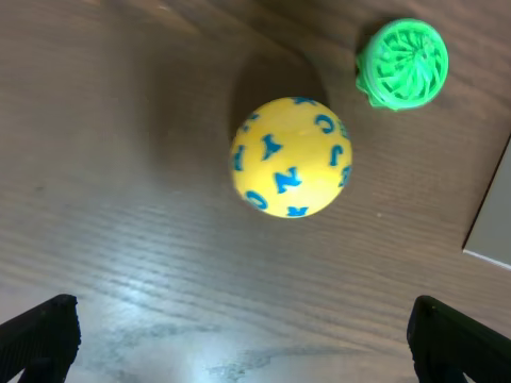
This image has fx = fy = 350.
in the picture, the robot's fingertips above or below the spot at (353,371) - above
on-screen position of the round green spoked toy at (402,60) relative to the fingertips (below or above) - above
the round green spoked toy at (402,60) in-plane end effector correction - right by 3.9 inches, up by 2.1 inches
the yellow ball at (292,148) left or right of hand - right
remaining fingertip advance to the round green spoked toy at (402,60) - 5.9 inches
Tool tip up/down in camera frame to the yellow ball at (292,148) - up
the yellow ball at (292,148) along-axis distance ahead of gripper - 3.4 inches
